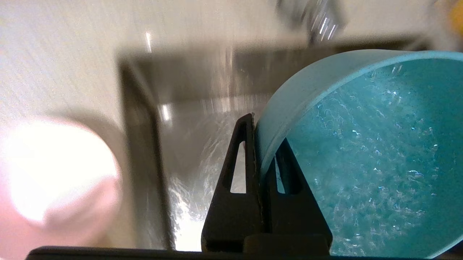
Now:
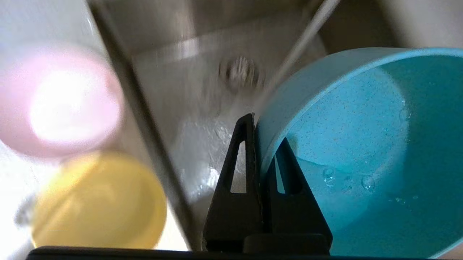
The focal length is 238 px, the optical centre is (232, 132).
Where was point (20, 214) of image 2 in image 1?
out of view
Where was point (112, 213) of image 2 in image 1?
out of view
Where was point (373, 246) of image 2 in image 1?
out of view
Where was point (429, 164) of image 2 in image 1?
out of view
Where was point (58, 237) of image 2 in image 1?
out of view
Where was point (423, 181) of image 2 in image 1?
out of view
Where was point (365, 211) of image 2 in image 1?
out of view
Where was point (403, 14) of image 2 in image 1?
out of view
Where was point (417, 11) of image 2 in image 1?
out of view
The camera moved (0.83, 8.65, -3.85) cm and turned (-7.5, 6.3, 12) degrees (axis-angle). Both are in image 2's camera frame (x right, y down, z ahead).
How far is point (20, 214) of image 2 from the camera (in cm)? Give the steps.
Match in image 1: out of view, so can't triangulate
Depth by eye ≈ 26.3 cm
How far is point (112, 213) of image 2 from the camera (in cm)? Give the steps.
Match in image 1: out of view, so can't triangulate
Depth by eye ≈ 28.7 cm
